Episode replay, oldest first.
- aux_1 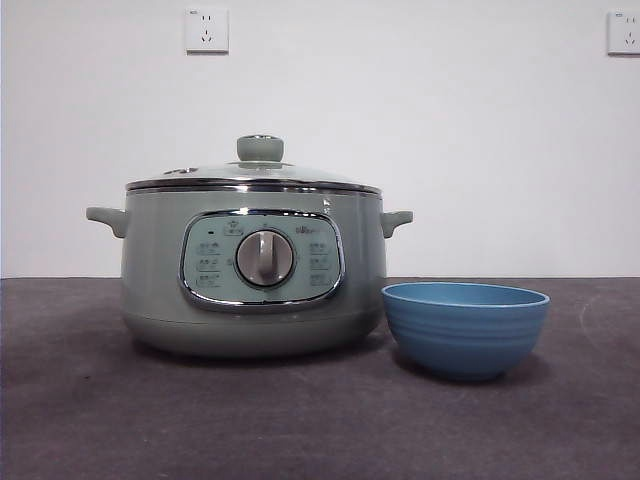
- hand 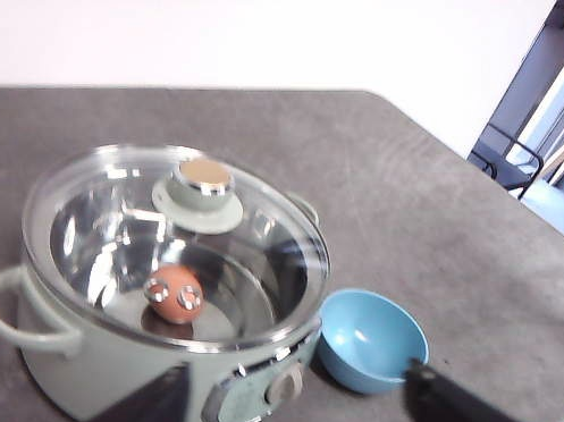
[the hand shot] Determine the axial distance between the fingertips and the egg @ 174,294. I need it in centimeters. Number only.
29.5
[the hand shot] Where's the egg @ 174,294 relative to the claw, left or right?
left
